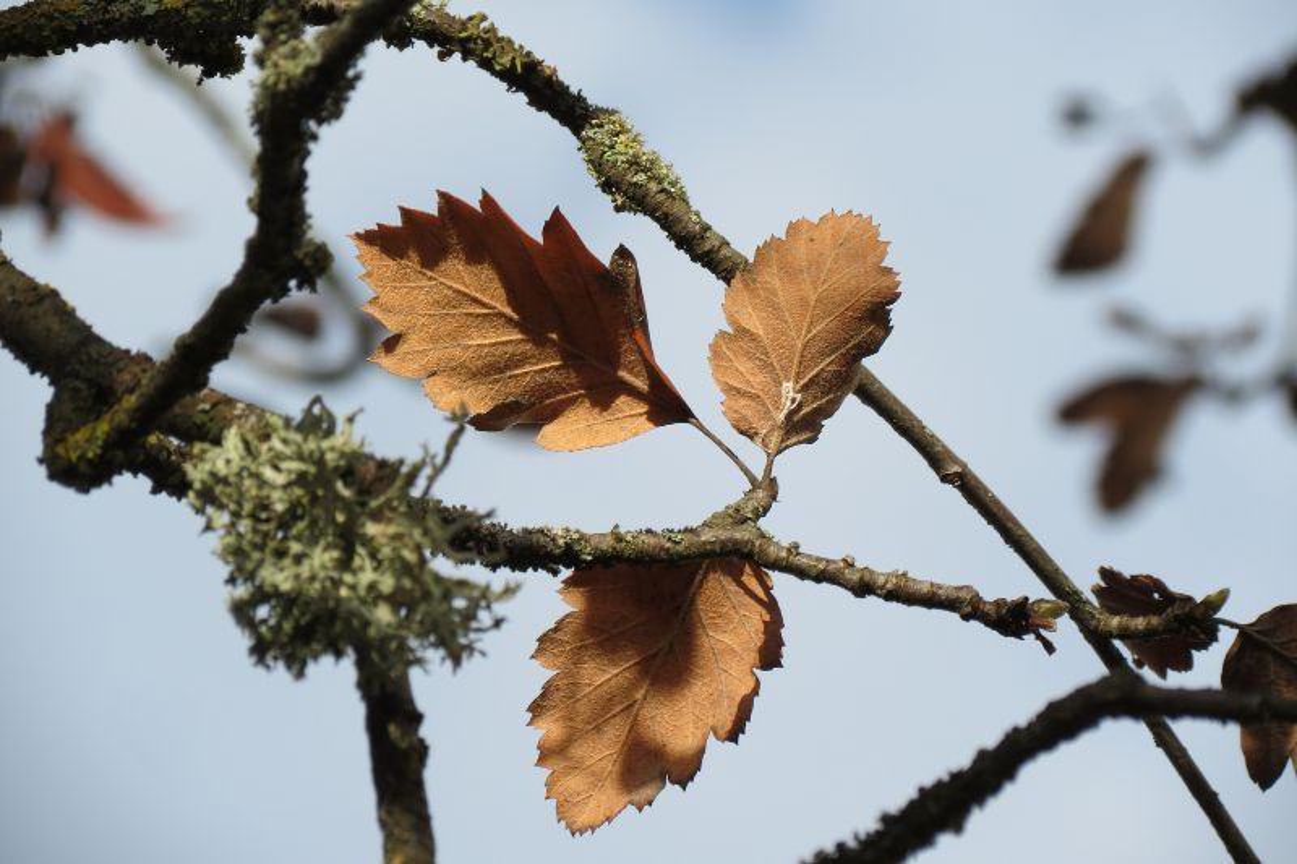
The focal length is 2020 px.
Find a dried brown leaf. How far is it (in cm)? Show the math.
Location: (516, 326)
Endpoints: (357, 235), (684, 420)
Apparent span = sqrt((684 - 357)^2 + (420 - 235)^2) = 376 px
Physical span ≈ 5.5 cm
Depth = focal length * physical span / apparent span = 2020 * 5.5 / 376 = 29.5 cm
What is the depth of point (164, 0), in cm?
31.3
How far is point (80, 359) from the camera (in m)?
0.26
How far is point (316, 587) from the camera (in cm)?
24.3
